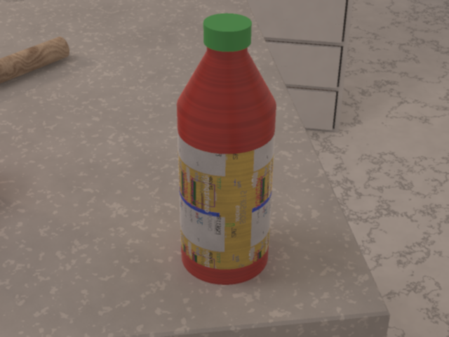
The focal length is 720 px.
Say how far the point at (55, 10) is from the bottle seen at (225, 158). 0.589m
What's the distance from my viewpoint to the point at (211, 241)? 0.501m
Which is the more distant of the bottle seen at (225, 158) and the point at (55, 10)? the point at (55, 10)
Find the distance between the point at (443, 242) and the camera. 1.670m
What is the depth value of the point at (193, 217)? 0.498m
